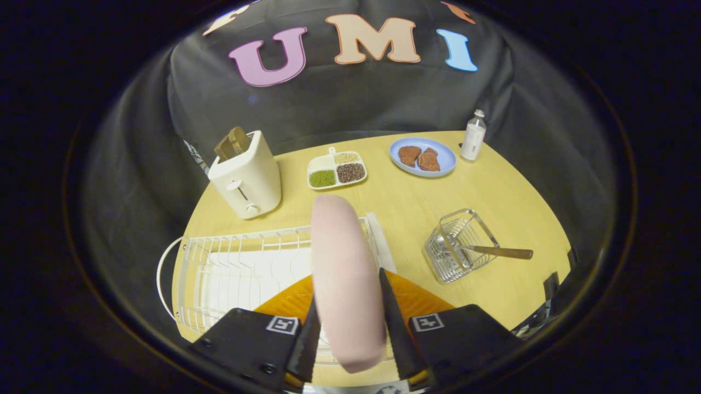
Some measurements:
Input: Which is the more distant of pixel (417,151) and pixel (368,120)? Answer in a sentence.
Output: Comparing pixel (368,120) and pixel (417,151), the more distant object is pixel (368,120).
Input: How far off is pixel (294,224) from whoever took this picture? Answer in a sentence.
Output: The distance between the camera and pixel (294,224) comes out to 392 millimetres.
Input: How far do you reckon pixel (306,152) is from pixel (435,289)? Answer in a sentence.
Output: The real-world distance between pixel (306,152) and pixel (435,289) is approximately 643 millimetres.
Input: At what distance from the camera does pixel (435,289) appear? Answer in a sentence.
Output: The camera depth at pixel (435,289) is 252 millimetres.
